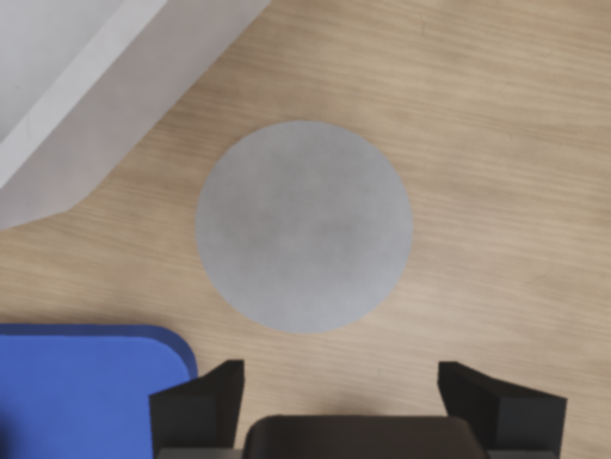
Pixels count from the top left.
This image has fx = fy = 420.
### how far apart the coaster at pixel (x=303, y=226) and the point at (x=320, y=268)
(in centimetres) Roughly is fine.
2 cm.

### how far apart the point at (x=572, y=77) and the point at (x=115, y=439)
(in centimetres) Roughly is fine.
27 cm.

### how far apart the point at (x=29, y=298) and the point at (x=388, y=155)
(in centimetres) Roughly is fine.
18 cm.

